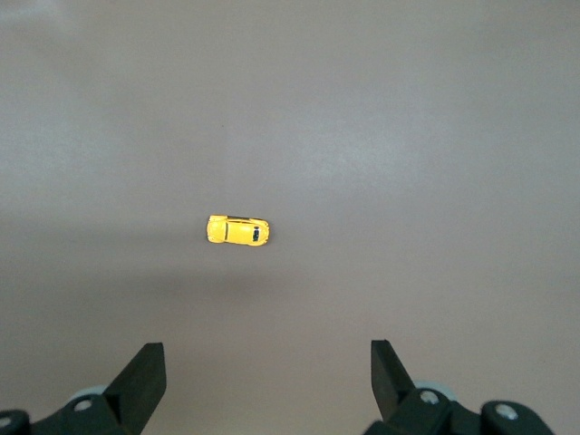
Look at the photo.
The width of the car is 0.044 m.
At its longest, the car measures roughly 0.105 m.
